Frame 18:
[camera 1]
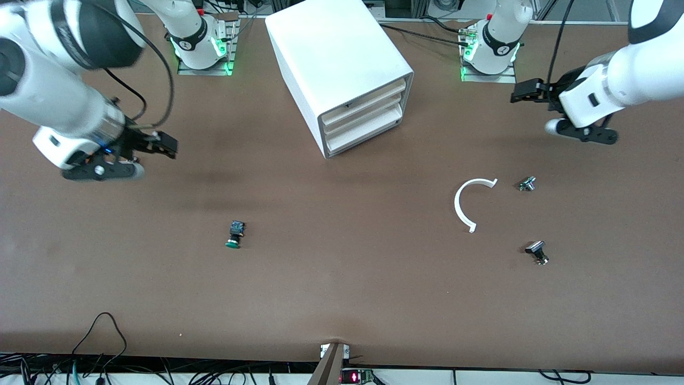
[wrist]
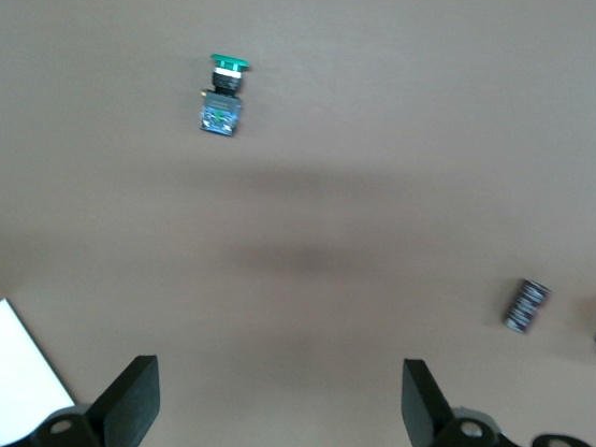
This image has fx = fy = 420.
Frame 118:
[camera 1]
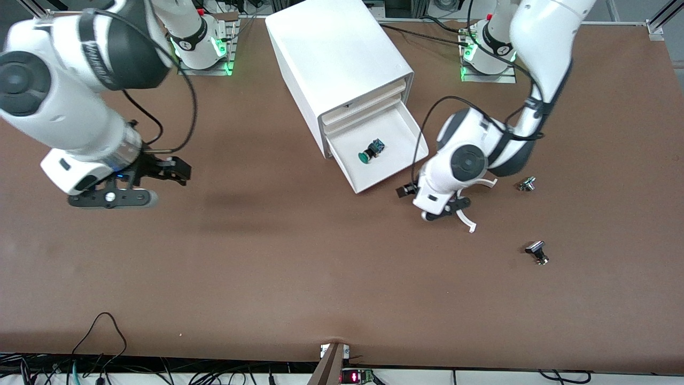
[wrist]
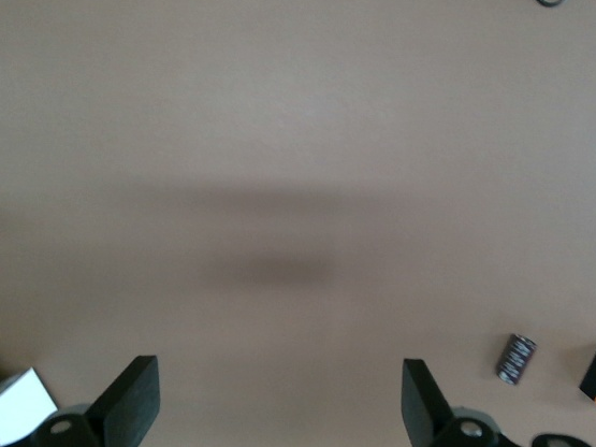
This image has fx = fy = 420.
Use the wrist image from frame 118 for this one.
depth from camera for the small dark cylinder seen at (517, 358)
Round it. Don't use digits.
fifty-four centimetres

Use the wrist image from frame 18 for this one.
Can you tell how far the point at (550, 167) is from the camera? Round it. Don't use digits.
forty-six centimetres

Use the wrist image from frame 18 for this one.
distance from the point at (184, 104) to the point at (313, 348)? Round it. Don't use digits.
thirty-three centimetres

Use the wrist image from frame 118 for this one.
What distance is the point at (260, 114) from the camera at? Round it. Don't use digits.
forty-nine centimetres

